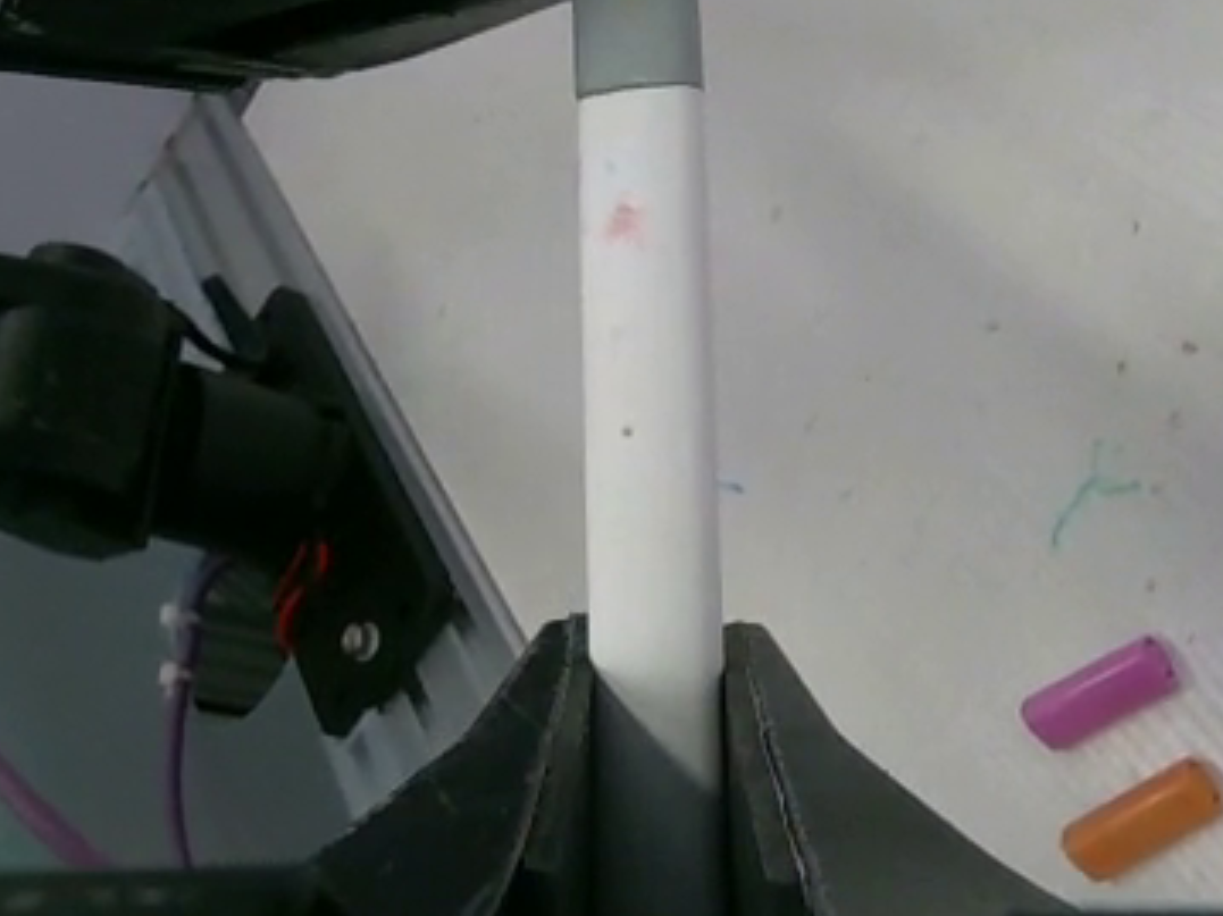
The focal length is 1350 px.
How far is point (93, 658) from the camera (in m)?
0.614
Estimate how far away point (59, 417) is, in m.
0.394
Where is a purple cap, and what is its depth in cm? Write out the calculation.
Pixel: (1091, 692)
Edges: (1034, 732), (1173, 654)
Span in the image = √((1173 - 1034)² + (732 - 654)²) = 159 px
True span ≈ 3.3 cm
Distance = focal length · true span / span in the image = 1350 · 3.3 / 159 = 28.0 cm
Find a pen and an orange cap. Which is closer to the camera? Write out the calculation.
Pen: pixel (648, 372), depth ≈ 12.6 cm
Orange cap: pixel (1142, 818), depth ≈ 25.9 cm
Compare the depths: 12.6 < 25.9
Closer to the camera: pen
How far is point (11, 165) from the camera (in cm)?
68.4
